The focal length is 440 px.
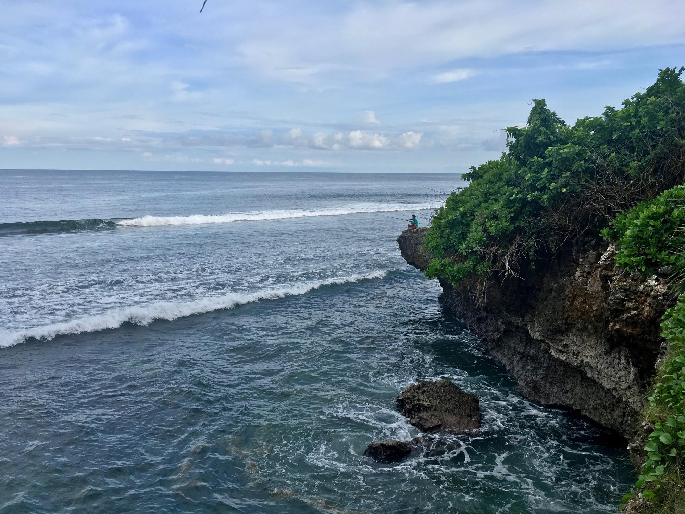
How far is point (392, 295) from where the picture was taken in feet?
69.2

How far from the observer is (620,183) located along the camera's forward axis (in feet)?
33.2

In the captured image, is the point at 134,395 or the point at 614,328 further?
the point at 134,395

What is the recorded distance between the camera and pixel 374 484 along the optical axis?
28.4ft

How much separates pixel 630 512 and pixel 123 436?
987 centimetres

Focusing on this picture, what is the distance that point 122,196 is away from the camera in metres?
66.6

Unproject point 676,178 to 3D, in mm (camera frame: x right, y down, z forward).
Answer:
(7261, -1703, 9680)

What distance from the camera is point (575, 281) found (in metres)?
10.1

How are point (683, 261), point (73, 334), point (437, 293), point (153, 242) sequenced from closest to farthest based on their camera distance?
point (683, 261), point (73, 334), point (437, 293), point (153, 242)

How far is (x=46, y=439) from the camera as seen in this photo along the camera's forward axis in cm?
1006

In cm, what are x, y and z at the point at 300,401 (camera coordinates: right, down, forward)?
(-111, 380, 1173)

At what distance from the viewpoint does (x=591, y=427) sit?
33.7 feet

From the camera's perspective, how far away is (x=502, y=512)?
795 centimetres

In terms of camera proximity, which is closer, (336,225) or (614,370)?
(614,370)

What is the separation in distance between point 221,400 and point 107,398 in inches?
120

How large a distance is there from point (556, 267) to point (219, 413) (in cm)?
936

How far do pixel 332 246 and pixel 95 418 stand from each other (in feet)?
72.2

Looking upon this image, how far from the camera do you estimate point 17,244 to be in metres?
30.4

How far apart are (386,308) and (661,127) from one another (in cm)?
1176

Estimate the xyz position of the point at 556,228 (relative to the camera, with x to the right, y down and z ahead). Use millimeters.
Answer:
(5389, -721, 11211)

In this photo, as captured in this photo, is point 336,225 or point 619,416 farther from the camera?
point 336,225

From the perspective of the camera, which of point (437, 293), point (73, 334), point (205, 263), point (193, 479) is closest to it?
point (193, 479)

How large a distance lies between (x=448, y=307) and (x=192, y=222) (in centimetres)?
3093
